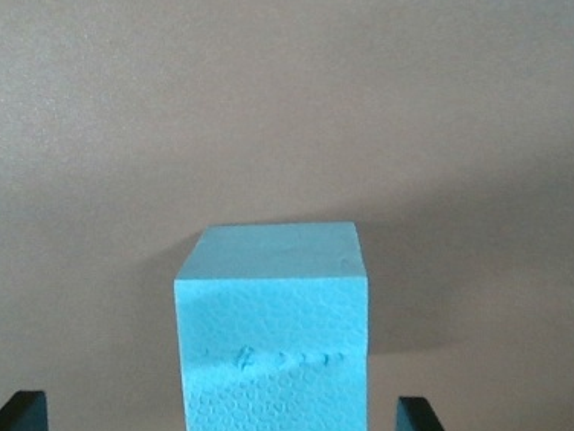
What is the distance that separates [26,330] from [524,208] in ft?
0.701

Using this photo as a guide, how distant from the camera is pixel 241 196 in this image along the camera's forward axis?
0.772 feet

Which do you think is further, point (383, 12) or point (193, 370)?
point (383, 12)

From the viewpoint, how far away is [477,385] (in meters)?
0.254

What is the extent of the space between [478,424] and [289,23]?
184 mm

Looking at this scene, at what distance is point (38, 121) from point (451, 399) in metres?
0.206

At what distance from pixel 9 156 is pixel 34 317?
0.071 m

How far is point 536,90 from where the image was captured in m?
0.221

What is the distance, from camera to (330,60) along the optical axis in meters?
0.220

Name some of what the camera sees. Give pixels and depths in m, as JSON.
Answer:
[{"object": "light blue block", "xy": [272, 332], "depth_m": 0.186}]

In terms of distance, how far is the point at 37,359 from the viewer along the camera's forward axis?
0.847 feet

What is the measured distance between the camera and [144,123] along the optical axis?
9.00 inches

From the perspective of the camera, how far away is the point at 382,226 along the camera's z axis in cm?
23.7

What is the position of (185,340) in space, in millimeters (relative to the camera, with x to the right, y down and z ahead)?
(-32, 39, 187)

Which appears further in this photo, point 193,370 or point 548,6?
point 548,6

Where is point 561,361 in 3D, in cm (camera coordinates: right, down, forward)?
(11.3, 6.0, 24.9)

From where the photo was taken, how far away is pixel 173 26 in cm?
21.8
